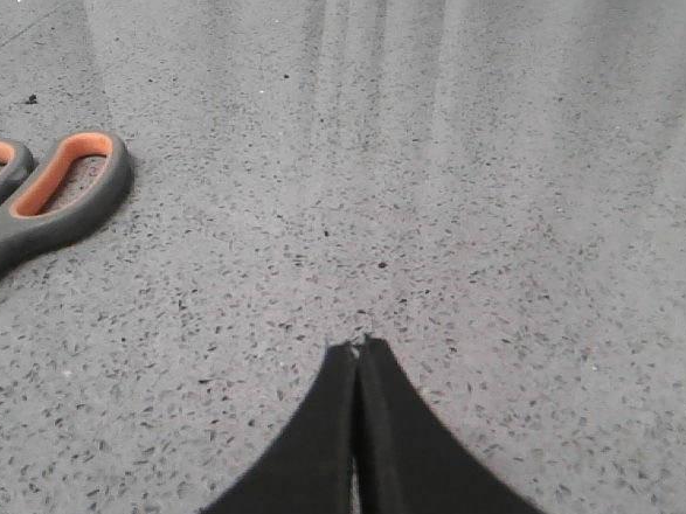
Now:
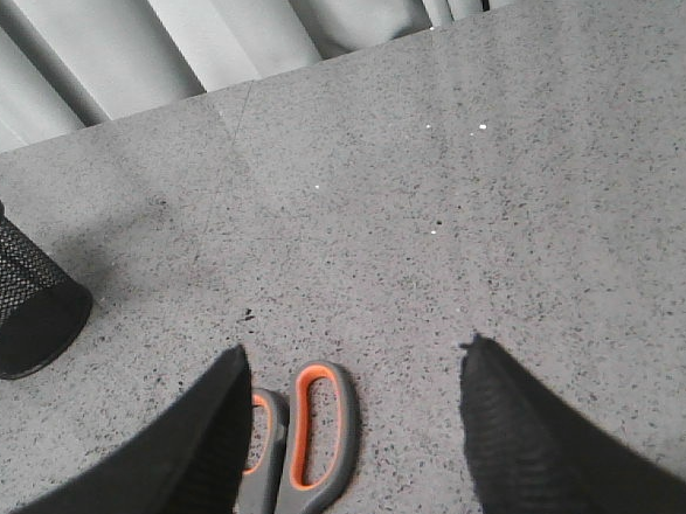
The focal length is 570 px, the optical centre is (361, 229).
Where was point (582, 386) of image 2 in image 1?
[388, 197]
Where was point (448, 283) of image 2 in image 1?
[278, 115]
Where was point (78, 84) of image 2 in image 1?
out of view
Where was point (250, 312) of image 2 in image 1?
[35, 98]
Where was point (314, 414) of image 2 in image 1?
[73, 180]
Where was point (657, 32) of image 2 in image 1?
[527, 11]
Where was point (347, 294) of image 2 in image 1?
[160, 105]
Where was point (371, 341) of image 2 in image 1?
[171, 139]
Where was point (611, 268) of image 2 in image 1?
[443, 129]
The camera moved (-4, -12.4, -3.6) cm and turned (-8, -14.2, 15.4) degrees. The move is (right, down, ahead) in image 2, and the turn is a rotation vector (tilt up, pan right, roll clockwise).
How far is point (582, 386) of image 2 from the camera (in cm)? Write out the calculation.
Same point in image 1: (388, 197)
Lens distortion: small
With the camera's turn undone = (388, 197) rotated by (8, 14.2, -15.4) degrees = (513, 87)
Shift in y = 87 − 386 = -299 px
Pixels from centre = 87 − 229 = -142 px
Depth = (focal length × move down − pixels from centre × move ahead) ÷ shift = (570 × (-12.4) − (-142) × (-3.6)) ÷ (-299) = (-7068 − 511.2) ÷ (-299) = -7579.2 ÷ (-299) = 25.3 cm
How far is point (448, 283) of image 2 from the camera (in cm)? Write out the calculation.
Same point in image 1: (278, 115)
Lens distortion: small
With the camera's turn undone = (278, 115) rotated by (8, 14.2, -15.4) degrees = (379, 40)
Shift in y = 40 − 283 = -243 px
Pixels from centre = 40 − 229 = -189 px
Depth = (focal length × move down − pixels from centre × move ahead) ÷ shift = (570 × (-12.4) − (-189) × (-3.6)) ÷ (-243) = (-7068 − 680.4) ÷ (-243) = -7748.4 ÷ (-243) = 31.9 cm
